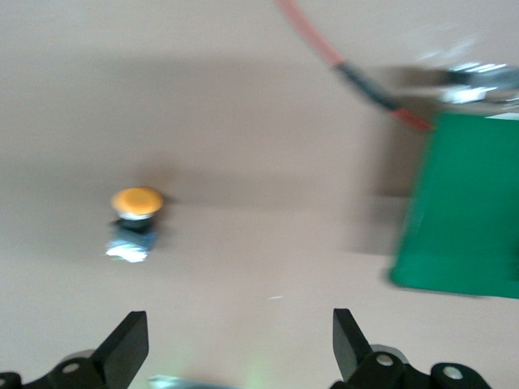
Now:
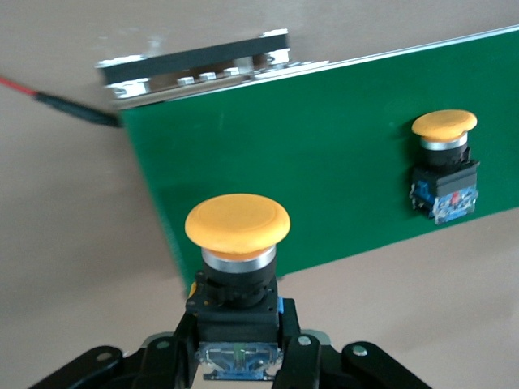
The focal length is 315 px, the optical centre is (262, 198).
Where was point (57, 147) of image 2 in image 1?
[329, 112]
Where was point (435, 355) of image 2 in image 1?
out of view
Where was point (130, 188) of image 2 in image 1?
[366, 165]
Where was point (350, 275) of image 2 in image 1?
[508, 311]
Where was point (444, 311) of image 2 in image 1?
out of view
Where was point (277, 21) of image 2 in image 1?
out of view
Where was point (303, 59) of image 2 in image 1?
out of view
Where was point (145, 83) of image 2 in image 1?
[486, 92]
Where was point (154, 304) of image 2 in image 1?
[325, 267]
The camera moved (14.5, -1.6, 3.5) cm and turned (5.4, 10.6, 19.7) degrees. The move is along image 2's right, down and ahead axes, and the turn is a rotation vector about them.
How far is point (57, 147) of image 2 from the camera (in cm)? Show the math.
Same point in image 1: (329, 112)
Lens distortion: small
With the camera's turn undone = (329, 112) rotated by (-5.4, -10.6, -19.7) degrees = (243, 137)
Shift in x = 243 - 57 = 186 px
Pixels from centre = 243 - 262 = -19 px
Depth = (focal length × move right - pixels from centre × move ahead) / shift = (315 × 14.5 - (-19) × 3.5) / 186 = (4567.5 - (-66.5)) / 186 = 4634 / 186 = 24.9 cm
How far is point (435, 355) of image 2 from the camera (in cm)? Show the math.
Same point in image 1: out of view, so can't triangulate
Depth by eye ≈ 45.9 cm
